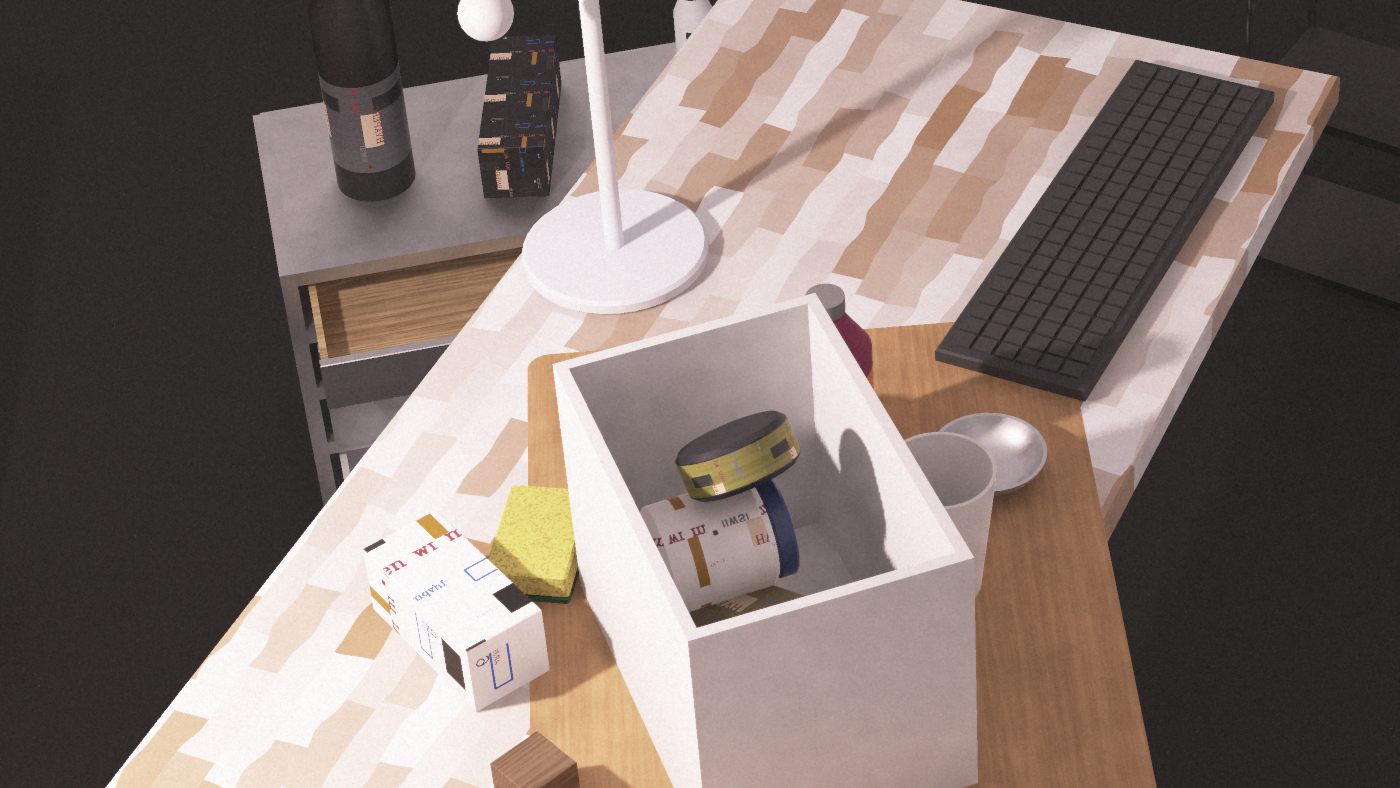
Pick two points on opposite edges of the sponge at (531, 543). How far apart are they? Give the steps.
True span ~ 6.2 cm
Edges: (494, 540), (575, 547)
Apparent span = sqrt((575 - 494)**2 + (547 - 540)**2) = 81 px
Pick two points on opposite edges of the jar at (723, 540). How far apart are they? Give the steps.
True span ~ 7.0 cm
Edges: (711, 501), (740, 595)
Apparent span = sqrt((740 - 711)**2 + (595 - 501)**2) = 98 px
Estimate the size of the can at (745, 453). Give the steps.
True span ~ 8.3 cm
Edges: (683, 479), (793, 433)
Apparent span = sqrt((793 - 683)**2 + (479 - 433)**2) = 119 px
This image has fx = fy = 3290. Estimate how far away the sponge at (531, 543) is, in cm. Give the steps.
Depth = focal length * true span / apparent span = 3290 * 6.2 / 81 = 251.8 cm
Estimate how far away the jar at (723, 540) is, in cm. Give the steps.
Depth = focal length * true span / apparent span = 3290 * 7.0 / 98 = 235.0 cm
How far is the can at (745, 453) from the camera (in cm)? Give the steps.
Depth = focal length * true span / apparent span = 3290 * 8.3 / 119 = 229.5 cm
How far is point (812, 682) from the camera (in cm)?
219.4
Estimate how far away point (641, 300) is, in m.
2.726
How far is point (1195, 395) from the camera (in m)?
3.966
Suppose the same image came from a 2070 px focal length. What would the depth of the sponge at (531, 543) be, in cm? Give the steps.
Depth = focal length * true span / apparent span = 2070 * 6.2 / 81 = 158.4 cm
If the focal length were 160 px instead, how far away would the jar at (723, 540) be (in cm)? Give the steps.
Depth = focal length * true span / apparent span = 160 * 7.0 / 98 = 11.4 cm
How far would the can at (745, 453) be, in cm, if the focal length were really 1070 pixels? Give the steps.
Depth = focal length * true span / apparent span = 1070 * 8.3 / 119 = 74.6 cm
